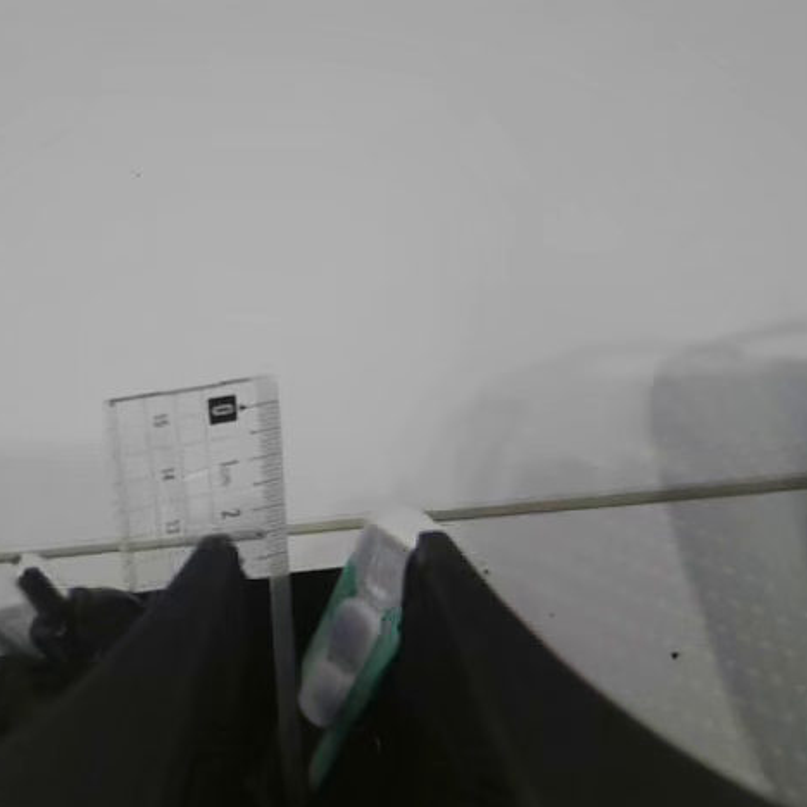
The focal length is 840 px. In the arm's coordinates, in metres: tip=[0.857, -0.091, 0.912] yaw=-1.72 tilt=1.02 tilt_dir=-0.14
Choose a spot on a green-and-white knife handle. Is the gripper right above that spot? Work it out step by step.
Green-and-white knife handle: pixel (349, 637)
Going straight down, the gripper lands at: (319, 647)
Gap right in the image ≈ 0.005 m
Gap up in the image ≈ 0.000 m
Image right, in the arm's axes = (cos(yaw), sin(yaw)) = (cos(-1.72), sin(-1.72)) = (-0.149, -0.989)
Image up, in the arm's axes = (-sin(yaw), cos(yaw)) = (0.989, -0.149)
Move = gap right × image right + gap up × image up = 0.005 × (-0.149, -0.989) + 0.000 × (0.989, -0.149) = (-0.001, -0.005) m
Goal = tip + move = (0.857, -0.091) + (-0.001, -0.005) = (0.856, -0.096) m
Length of the move = √((-0.001)² + (-0.005)²) = 0.005 m
Lined up (within 0.02 m)? 0.005 < 0.02, so yes
